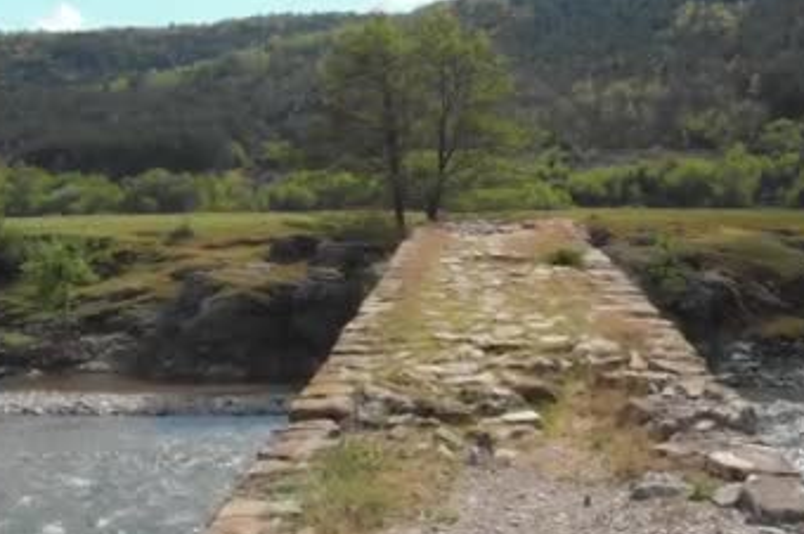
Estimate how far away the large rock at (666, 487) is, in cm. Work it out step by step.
Opposite edges: (630, 490), (692, 486)
True size ≈ 34.6 cm
Size in the image = √((692 − 630)² + (490 − 486)²) = 62 px
Focal length ≈ 1190 px
Distance from the camera = focal length × true size ÷ size in the image = 1190 × 34.6 ÷ 62 = 664.1 cm
